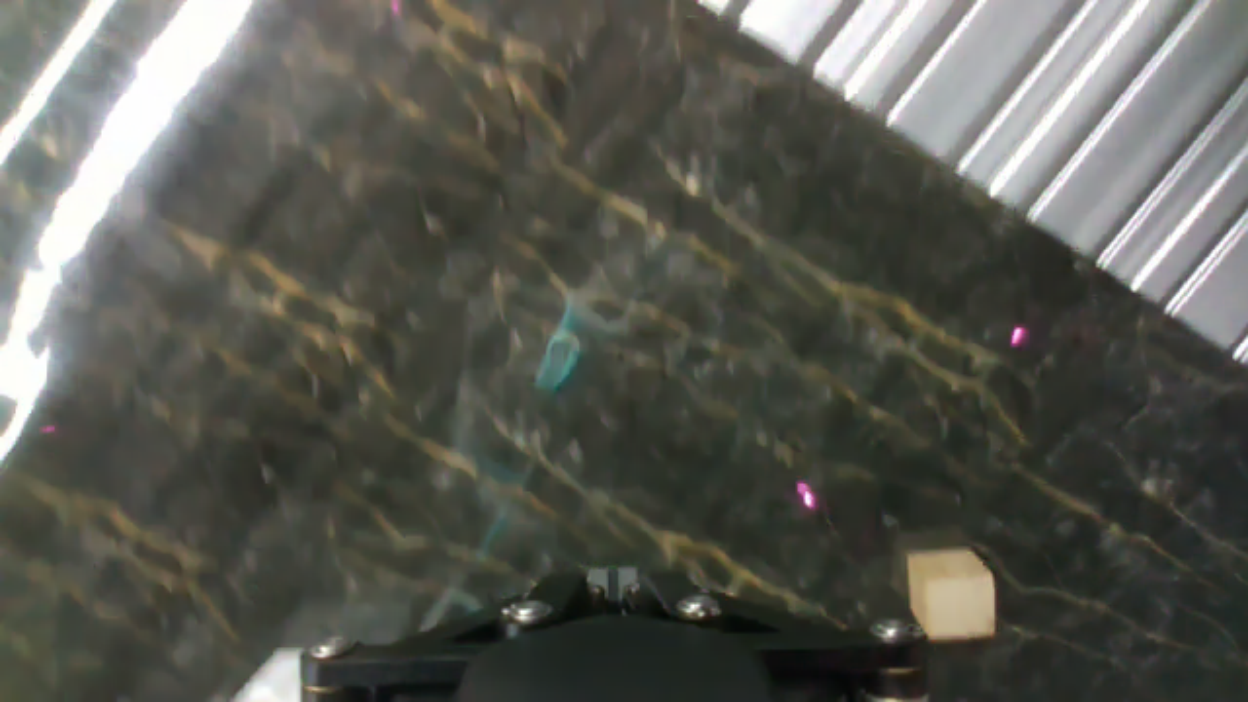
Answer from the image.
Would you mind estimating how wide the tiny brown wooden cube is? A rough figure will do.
4 cm
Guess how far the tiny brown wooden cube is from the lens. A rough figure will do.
39 cm
